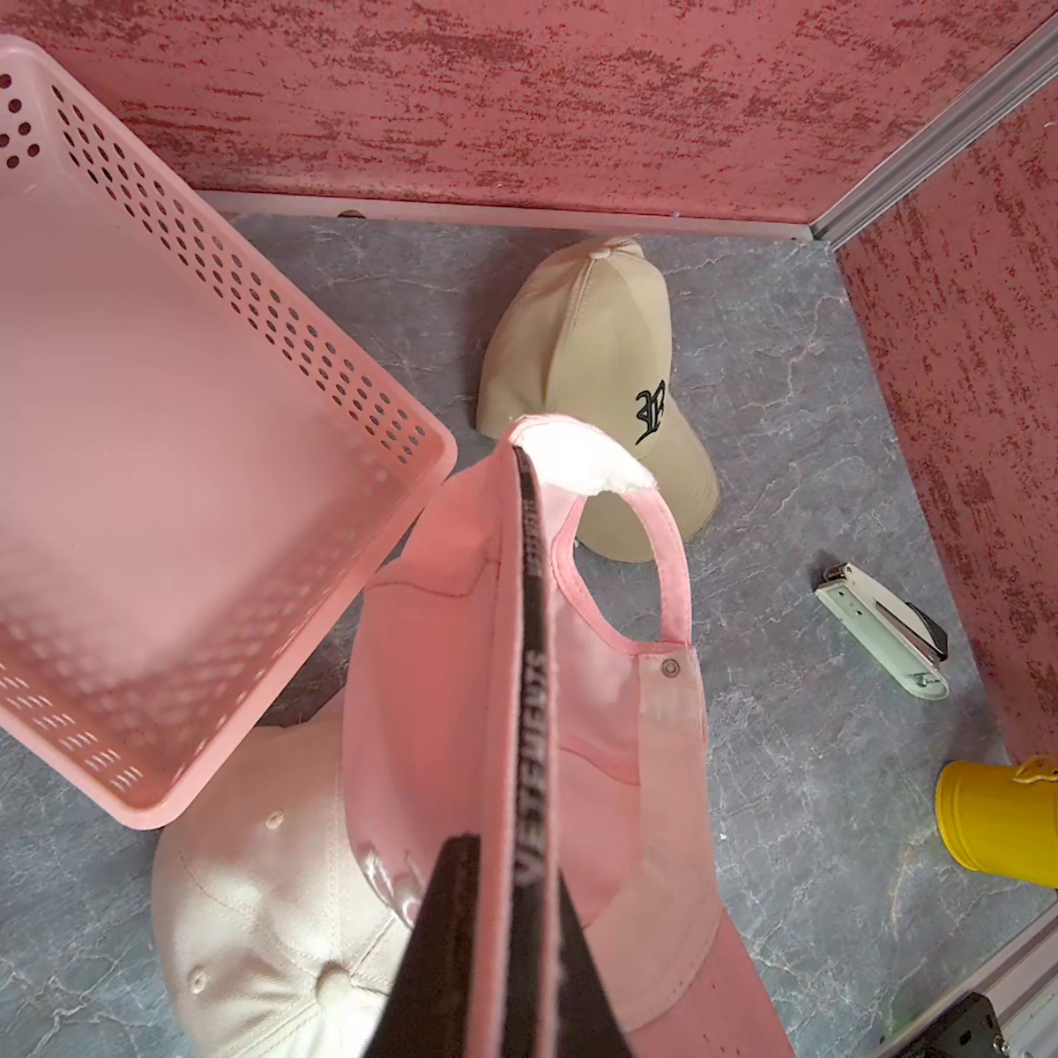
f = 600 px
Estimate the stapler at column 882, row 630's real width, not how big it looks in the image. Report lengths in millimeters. about 61 mm
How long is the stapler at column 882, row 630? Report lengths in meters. about 0.15 m
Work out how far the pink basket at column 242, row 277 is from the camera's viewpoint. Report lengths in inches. about 15 in
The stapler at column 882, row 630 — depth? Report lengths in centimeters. about 57 cm
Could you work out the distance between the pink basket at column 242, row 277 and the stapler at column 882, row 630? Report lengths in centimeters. about 61 cm
